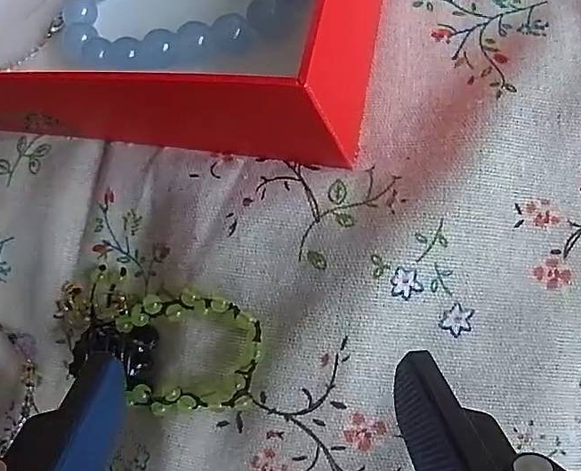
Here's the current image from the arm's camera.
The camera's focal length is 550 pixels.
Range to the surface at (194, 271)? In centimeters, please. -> Roughly 16.8 cm.
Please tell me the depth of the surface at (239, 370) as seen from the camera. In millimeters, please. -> It's about 155 mm away.
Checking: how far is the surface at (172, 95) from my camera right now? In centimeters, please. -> I'd estimate 13.1 cm.
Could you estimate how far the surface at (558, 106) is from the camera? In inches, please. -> About 5.8 in.
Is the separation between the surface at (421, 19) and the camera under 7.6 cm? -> no
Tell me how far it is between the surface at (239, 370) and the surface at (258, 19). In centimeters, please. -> It comes to 9.8 cm.
